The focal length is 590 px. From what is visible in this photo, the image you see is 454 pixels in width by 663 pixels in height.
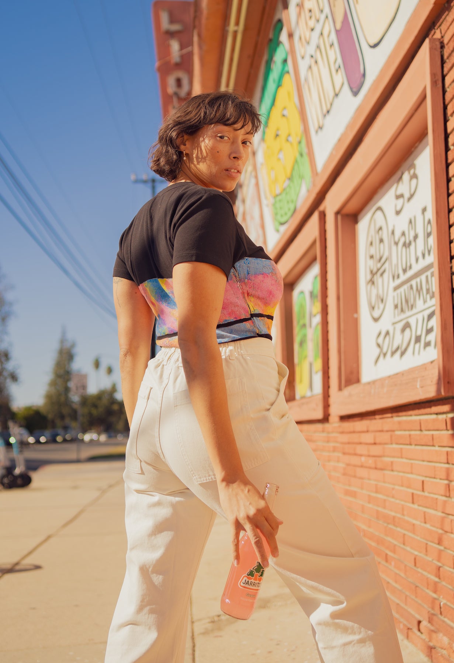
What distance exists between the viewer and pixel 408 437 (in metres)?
3.00

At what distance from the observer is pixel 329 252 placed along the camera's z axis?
465 centimetres

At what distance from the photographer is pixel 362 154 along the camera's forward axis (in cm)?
377

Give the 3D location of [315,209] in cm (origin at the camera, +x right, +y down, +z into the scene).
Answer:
(78, -108, 519)

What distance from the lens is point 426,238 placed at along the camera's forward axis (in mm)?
3271

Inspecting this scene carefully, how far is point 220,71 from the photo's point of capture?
8031mm

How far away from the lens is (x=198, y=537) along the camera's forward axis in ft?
5.28

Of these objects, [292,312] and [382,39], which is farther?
[292,312]

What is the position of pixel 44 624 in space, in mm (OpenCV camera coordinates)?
(-1093, 1753, 3514)

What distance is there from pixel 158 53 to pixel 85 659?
10536mm

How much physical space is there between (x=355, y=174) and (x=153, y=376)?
2807 mm

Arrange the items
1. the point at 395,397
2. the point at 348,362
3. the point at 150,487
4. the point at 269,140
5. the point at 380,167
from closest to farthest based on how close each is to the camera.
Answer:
the point at 150,487 → the point at 395,397 → the point at 380,167 → the point at 348,362 → the point at 269,140

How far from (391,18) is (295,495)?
2.89m

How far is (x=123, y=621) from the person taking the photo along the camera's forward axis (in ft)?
5.14

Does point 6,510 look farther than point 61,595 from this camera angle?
Yes

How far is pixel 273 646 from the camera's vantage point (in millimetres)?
2980

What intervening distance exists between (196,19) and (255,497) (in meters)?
7.60

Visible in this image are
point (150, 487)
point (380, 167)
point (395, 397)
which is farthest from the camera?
point (380, 167)

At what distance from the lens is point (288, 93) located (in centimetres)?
555

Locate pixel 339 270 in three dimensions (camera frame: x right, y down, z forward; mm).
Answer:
(858, -467, 4500)

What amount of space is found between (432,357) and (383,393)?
348 millimetres

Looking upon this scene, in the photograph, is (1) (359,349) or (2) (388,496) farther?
(1) (359,349)

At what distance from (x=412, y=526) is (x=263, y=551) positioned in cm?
183
